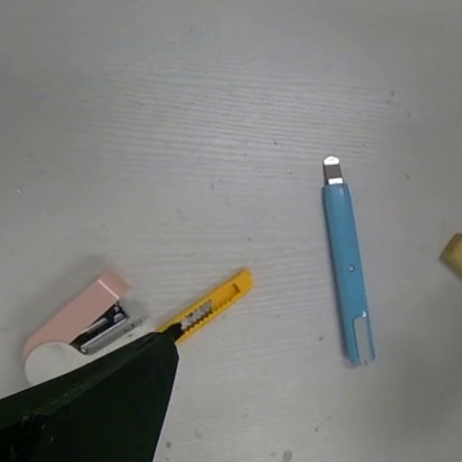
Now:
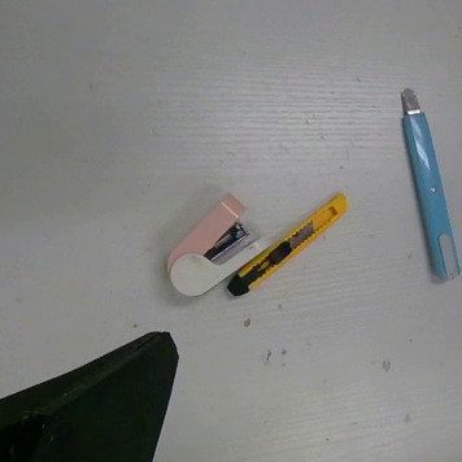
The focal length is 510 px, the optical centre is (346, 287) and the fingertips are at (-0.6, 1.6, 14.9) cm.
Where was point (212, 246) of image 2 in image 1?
[83, 331]
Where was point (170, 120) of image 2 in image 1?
[42, 177]
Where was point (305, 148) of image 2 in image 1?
[208, 216]
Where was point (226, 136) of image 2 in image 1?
[112, 200]
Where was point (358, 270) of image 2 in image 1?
[261, 354]
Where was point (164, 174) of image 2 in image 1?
[30, 240]
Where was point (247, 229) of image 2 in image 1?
[129, 310]
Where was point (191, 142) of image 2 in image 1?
[68, 204]
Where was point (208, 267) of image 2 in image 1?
[74, 358]
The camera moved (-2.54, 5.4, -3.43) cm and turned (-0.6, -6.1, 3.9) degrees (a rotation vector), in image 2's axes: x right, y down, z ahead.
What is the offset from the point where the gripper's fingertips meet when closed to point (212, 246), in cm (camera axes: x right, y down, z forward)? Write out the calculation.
Match in image 1: (83, 331)
Lens distortion: small
With the camera's turn undone = (83, 331) rotated by (0.6, 6.1, -3.9) degrees = (152, 339)
Parallax in y = 339 - 246 = 93 px
Pixels from centre = 339 - 287 = 52 px
Depth = (focal length · move down - pixels from centre · move ahead) / parallax = (510 · 5.4 - 52 · (-3.43)) / 93 = (2754 - (-178.36)) / 93 = 2932.36 / 93 = 31.5 cm
Right of the camera = (x - centre x) · depth / focal length = (212 - 346) · 31.5 / 510 = -8.3 cm
Down from the camera = (y - centre y) · depth / focal length = (246 - 287) · 31.5 / 510 = -2.5 cm
Offset = (right, down, depth) - fingertips = (-8.3, -2.5, 31.5) - (-0.6, 1.6, 14.9) = (-7.7, -4.1, 16.6) cm
Would the fingertips close on that exact spot? no
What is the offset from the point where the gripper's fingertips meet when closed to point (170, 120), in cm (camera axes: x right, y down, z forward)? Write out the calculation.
Match in image 1: (42, 177)
Lens distortion: small
With the camera's turn undone = (42, 177) rotated by (0.6, 6.1, -3.9) degrees = (104, 196)
Parallax in y = 196 - 120 = 76 px
Pixels from centre = 196 - 287 = -91 px
Depth = (focal length · move down - pixels from centre · move ahead) / parallax = (510 · 5.4 - (-91) · (-3.43)) / 76 = (2754 - 312.13) / 76 = 2441.87 / 76 = 32.1 cm
Right of the camera ≈ -11.2 cm
Down from the camera ≈ -10.6 cm
Offset = (right, down, depth) - fingertips = (-11.2, -10.6, 32.1) - (-0.6, 1.6, 14.9) = (-10.6, -12.2, 17.2) cm
Would the fingertips close on that exact spot? no
